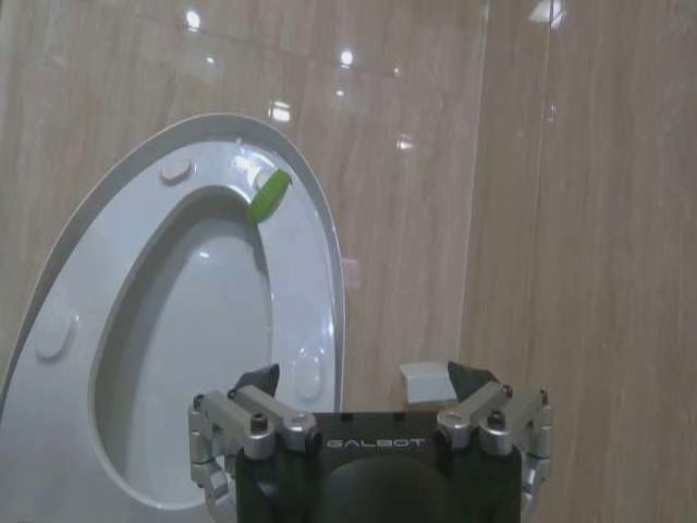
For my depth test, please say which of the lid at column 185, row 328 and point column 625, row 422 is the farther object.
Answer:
The lid at column 185, row 328.
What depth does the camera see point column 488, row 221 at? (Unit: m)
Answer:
0.729 m.
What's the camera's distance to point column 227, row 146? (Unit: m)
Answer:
0.503 m.
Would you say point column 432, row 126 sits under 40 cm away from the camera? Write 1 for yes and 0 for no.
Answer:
0
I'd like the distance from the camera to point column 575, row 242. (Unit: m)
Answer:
0.469 m.
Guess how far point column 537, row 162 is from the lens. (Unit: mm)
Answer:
576 mm.
